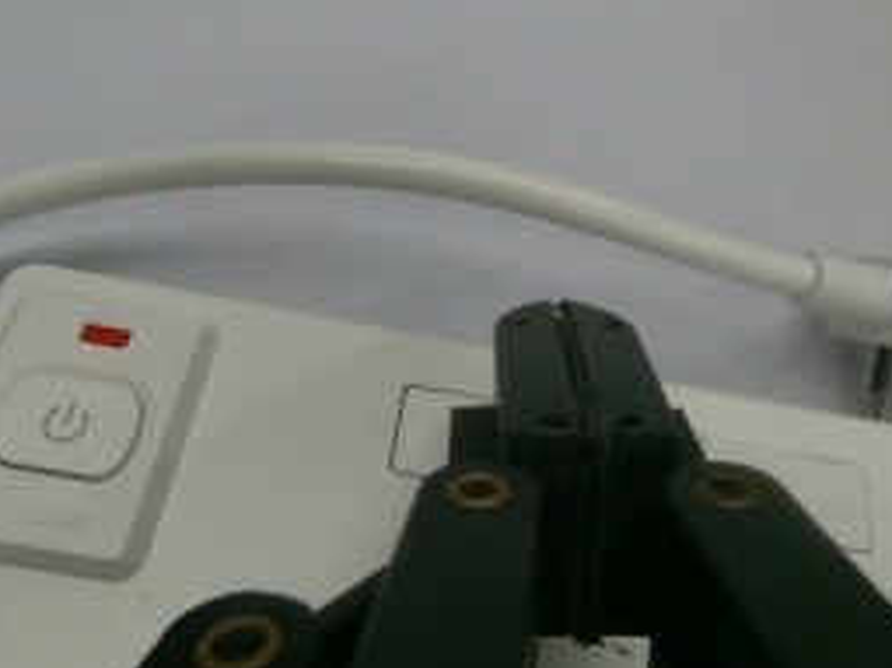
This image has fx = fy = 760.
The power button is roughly 0.7 inches across.
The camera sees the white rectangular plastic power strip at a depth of 4.1 inches.
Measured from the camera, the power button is 4.0 inches away.
